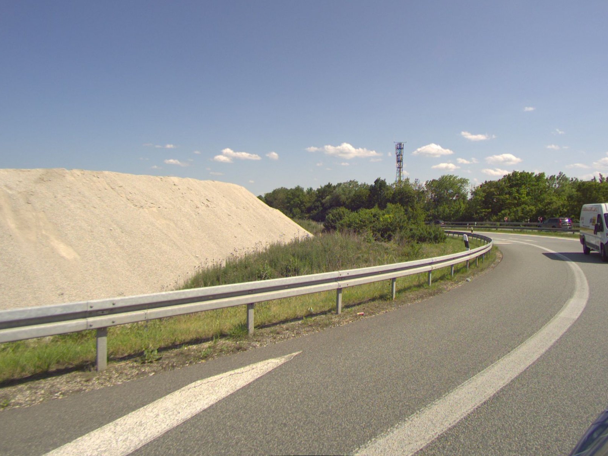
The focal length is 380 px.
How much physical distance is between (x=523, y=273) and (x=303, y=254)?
48.6 ft

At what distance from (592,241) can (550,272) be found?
325 inches

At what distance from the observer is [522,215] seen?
6290cm

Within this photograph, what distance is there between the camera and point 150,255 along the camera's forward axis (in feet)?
93.0

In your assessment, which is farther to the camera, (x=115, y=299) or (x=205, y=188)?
(x=205, y=188)

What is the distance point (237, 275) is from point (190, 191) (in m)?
21.0

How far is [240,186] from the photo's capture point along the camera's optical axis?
5255cm

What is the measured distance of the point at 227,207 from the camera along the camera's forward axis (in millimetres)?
43469

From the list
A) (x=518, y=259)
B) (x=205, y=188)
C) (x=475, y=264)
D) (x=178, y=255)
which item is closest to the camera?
(x=475, y=264)

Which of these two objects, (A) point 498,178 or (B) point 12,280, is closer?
(B) point 12,280

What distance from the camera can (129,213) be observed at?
104 feet

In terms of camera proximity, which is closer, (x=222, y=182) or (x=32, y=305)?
(x=32, y=305)

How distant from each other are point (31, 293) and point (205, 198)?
2238cm

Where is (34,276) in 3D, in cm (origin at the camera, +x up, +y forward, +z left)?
(-266, 2212, 1547)

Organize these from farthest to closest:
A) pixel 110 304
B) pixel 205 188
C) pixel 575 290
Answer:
pixel 205 188
pixel 110 304
pixel 575 290

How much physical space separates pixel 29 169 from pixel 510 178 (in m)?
78.0

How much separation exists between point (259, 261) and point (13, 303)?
13.4 metres

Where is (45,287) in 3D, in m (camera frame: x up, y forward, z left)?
(-3.23, 21.89, 14.69)

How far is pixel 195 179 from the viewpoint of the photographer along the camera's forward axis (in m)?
45.1

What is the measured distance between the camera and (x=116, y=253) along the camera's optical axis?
88.5ft

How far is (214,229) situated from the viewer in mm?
37018

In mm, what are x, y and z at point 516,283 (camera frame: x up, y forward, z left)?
(-1450, 10186, -5813)

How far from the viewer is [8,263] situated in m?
22.0
